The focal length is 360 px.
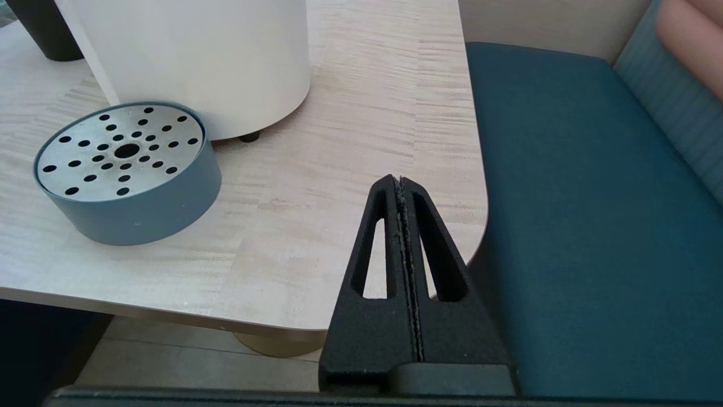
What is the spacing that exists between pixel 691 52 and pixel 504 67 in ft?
1.39

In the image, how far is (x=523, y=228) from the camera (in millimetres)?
658

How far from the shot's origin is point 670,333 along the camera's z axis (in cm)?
53.2

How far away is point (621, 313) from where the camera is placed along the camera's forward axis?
550 mm

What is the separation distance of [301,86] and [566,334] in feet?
1.64

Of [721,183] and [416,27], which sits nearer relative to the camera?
[416,27]

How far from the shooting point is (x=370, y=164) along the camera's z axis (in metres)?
0.34

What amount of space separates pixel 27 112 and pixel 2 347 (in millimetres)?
637

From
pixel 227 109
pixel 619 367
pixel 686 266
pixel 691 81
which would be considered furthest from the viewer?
pixel 691 81

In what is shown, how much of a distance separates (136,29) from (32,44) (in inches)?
14.30

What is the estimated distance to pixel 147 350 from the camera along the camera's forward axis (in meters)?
0.99

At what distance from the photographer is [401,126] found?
0.39 m

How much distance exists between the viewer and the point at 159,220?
0.872 ft

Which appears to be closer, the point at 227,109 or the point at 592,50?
the point at 227,109

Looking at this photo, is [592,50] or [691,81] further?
[592,50]

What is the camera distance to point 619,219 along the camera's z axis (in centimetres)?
68.1

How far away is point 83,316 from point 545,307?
1.10 metres

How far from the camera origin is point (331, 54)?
49.3 centimetres

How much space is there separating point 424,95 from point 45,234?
0.39 metres

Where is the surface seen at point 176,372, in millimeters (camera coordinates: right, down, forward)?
(-498, 445, 954)

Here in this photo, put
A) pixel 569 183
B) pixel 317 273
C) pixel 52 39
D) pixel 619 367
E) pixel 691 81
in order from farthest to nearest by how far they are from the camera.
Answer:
1. pixel 691 81
2. pixel 569 183
3. pixel 619 367
4. pixel 52 39
5. pixel 317 273

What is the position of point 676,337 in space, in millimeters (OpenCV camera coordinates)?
(464, 194, 527)

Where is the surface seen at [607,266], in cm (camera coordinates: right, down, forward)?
(41.6, 10.3, 60.9)
